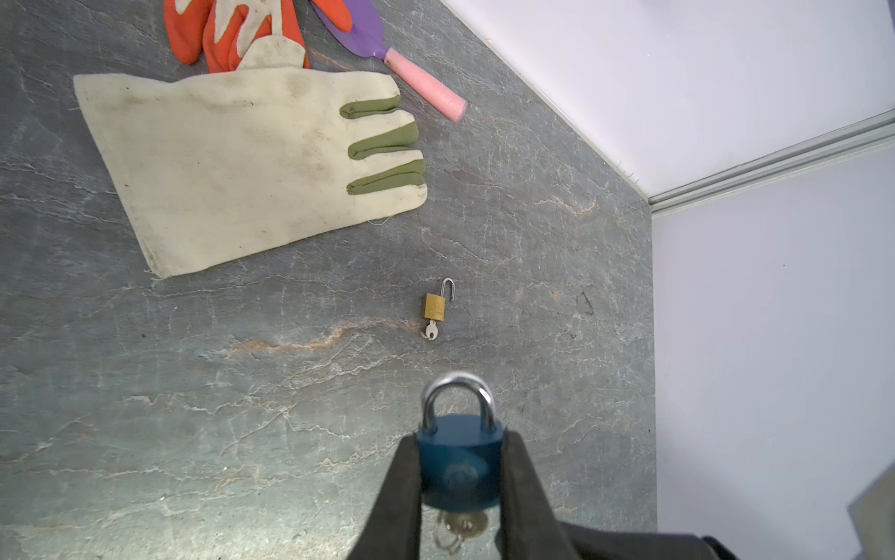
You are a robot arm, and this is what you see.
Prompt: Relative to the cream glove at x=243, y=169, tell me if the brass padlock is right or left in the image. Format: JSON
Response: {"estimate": "right"}

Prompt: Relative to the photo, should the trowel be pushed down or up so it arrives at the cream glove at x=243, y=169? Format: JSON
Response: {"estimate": "down"}

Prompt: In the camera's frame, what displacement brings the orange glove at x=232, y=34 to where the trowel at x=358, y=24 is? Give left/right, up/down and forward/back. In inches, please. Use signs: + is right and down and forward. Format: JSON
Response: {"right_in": 3.1, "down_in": -2.7, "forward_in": 3.2}

